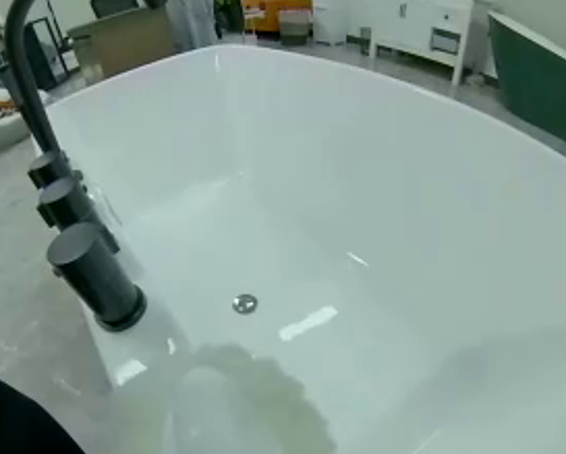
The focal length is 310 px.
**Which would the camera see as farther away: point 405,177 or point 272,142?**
Point 272,142

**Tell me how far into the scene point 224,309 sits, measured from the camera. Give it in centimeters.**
81.8 cm

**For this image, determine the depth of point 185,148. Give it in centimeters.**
115.2 cm

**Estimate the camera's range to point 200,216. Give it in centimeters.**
111.2 cm

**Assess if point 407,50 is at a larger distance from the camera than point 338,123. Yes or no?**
Yes

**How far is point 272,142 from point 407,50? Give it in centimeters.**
283.1 cm

